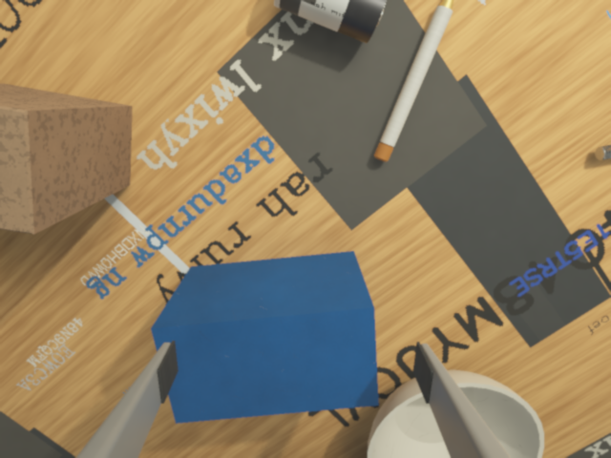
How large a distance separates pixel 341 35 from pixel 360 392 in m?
0.187

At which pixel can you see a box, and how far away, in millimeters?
(58, 156), 154 millimeters

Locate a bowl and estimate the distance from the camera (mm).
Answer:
(423, 431), 290 mm

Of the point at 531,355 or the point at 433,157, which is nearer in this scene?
the point at 433,157

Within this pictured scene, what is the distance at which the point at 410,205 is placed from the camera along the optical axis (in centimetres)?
23.7

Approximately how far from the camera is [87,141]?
6.84 inches

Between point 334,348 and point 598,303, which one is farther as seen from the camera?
point 598,303

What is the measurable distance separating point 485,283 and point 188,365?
0.191m

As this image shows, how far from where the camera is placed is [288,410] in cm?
19.8

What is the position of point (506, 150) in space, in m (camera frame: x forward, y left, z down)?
(0.227, -0.119, -0.046)

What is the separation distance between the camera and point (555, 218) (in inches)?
9.49

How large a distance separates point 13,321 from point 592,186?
1.254 ft

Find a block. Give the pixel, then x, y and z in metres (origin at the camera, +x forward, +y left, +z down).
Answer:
(271, 338), at (0.184, 0.016, 0.052)

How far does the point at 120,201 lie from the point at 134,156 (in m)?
0.029

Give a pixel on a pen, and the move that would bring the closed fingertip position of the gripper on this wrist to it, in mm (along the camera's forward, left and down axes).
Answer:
[414, 79], offset (32, -62, -137)

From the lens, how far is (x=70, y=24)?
202 millimetres

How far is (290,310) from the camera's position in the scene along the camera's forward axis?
0.184m

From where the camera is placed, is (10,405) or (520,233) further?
(10,405)

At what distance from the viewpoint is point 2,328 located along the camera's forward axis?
0.855ft

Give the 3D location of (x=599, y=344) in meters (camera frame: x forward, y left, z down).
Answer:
(0.272, -0.208, 0.082)

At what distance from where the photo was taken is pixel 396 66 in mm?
211
